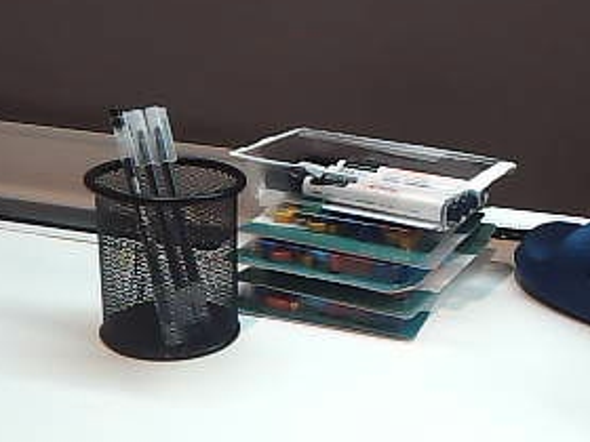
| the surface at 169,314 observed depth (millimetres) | 551 |
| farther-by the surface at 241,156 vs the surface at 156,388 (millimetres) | 137 |
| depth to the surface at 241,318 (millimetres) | 606 |
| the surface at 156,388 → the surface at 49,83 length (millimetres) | 448 |
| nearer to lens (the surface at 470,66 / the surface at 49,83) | surface at 470,66 |
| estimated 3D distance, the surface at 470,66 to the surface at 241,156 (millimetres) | 214 |
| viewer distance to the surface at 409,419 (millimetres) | 489 |
